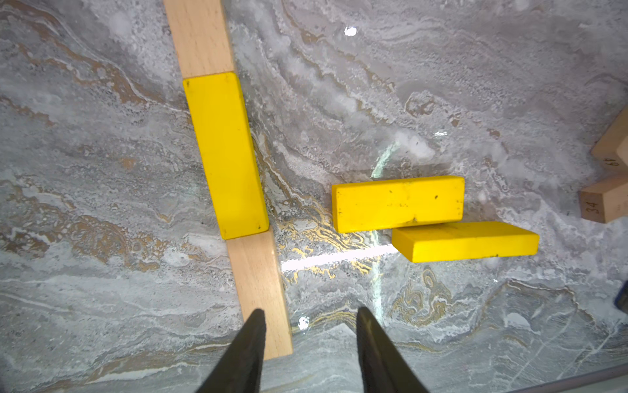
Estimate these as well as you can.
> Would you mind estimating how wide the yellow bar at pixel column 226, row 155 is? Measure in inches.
approximately 1.2 inches
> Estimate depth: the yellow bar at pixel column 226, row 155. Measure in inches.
approximately 5.2 inches
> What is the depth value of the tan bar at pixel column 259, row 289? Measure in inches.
approximately 5.8 inches
